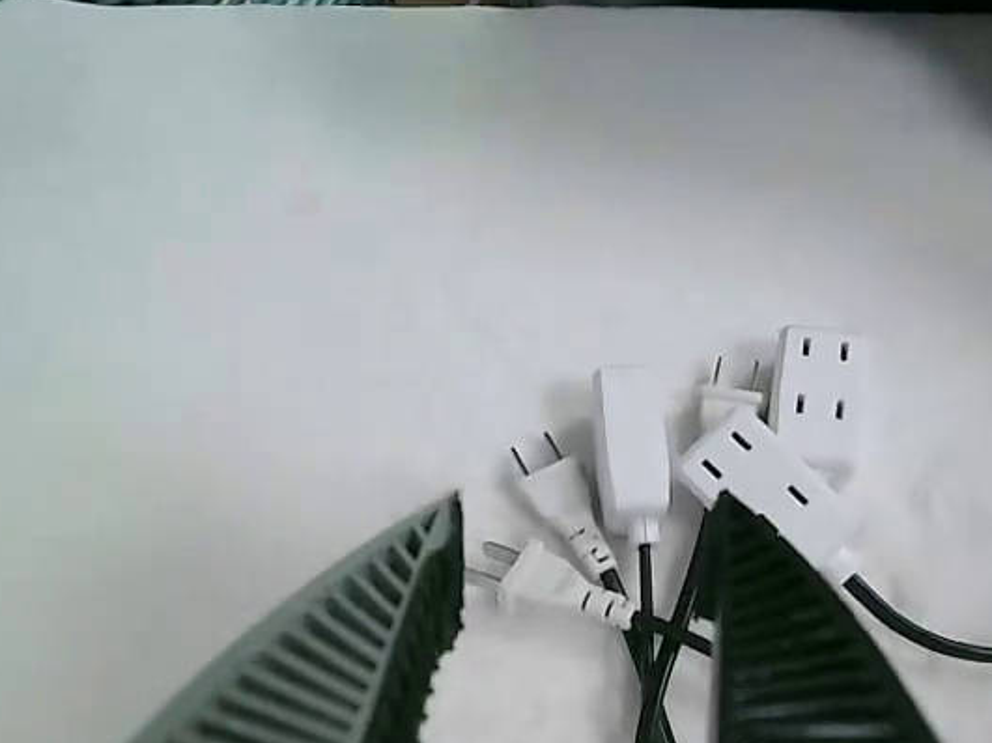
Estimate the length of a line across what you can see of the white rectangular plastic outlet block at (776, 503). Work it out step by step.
True size ≈ 5.3 cm
Opposite edges: (704, 435), (849, 572)
Apparent size = √((849 − 704)² + (572 − 435)²) = 199 px
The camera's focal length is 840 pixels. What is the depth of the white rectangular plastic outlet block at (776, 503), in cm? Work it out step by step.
Distance = focal length × true size ÷ apparent size = 840 × 5.3 ÷ 199 = 22.4 cm
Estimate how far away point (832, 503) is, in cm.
23.0
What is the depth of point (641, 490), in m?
0.240
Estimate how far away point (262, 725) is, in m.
0.086
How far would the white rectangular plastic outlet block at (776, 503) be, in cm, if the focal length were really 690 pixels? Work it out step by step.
Distance = focal length × true size ÷ apparent size = 690 × 5.3 ÷ 199 = 18.4 cm
